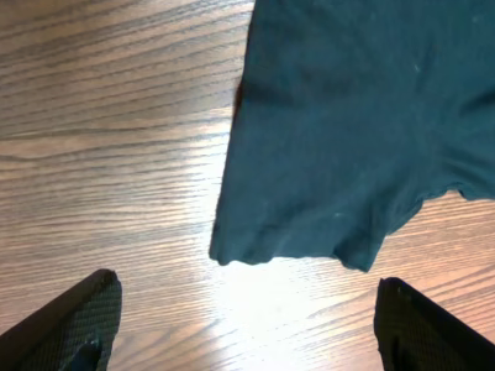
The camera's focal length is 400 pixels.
To be in line with the T-shirt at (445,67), the fingertips should slide 111 millimeters to the right.
For the jaws to point directly at the T-shirt, the camera frame direction is up.
The along-axis distance from the fingertips to the T-shirt works out to 154 millimeters.
